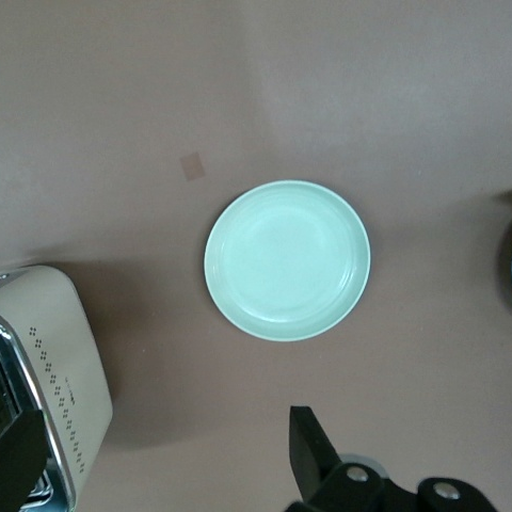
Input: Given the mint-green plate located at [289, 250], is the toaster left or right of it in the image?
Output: left
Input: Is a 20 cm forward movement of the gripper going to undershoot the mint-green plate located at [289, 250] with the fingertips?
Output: yes
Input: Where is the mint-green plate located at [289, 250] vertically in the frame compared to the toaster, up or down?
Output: up
